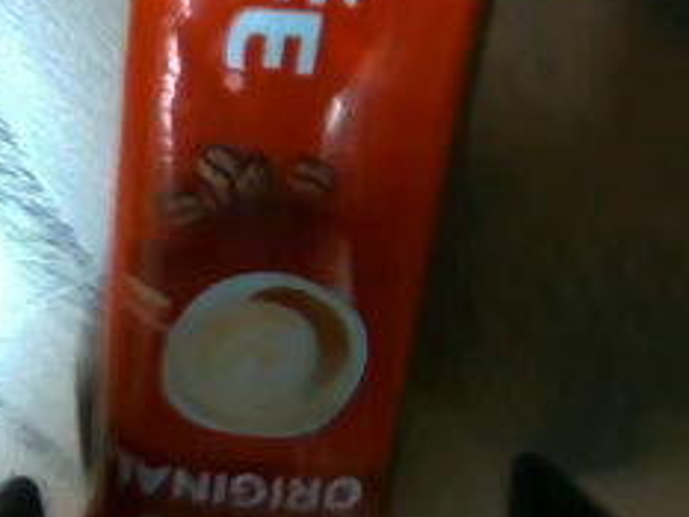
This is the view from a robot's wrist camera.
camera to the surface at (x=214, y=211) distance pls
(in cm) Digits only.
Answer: 8
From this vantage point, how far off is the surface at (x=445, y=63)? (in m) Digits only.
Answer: 0.08
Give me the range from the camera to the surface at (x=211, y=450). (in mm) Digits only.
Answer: 94
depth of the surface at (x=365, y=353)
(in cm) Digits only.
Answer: 9
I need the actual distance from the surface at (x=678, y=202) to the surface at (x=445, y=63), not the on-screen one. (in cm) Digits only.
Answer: 3
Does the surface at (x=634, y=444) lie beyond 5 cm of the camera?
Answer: yes
